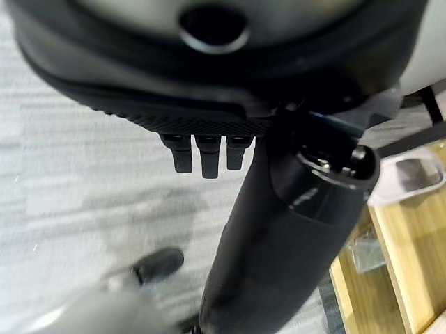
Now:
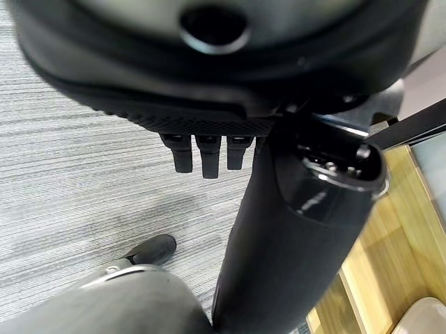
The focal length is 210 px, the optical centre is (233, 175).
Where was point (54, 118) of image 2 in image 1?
hidden
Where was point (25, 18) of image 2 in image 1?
on the gripper
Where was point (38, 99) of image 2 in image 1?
hidden
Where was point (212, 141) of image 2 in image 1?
on the gripper
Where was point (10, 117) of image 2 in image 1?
hidden
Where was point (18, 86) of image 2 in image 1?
hidden
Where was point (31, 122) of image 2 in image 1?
hidden
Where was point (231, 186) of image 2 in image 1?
hidden
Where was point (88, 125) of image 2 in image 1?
hidden
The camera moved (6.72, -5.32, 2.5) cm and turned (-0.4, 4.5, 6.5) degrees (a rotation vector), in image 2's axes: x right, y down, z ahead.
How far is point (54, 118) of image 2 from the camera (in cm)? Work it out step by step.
In image 1: hidden, so can't triangulate
Depth by eye ≈ 49.0 cm
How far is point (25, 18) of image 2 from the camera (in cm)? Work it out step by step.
In image 1: it moves with the camera, so can't triangulate
Depth by eye ≈ 3.9 cm
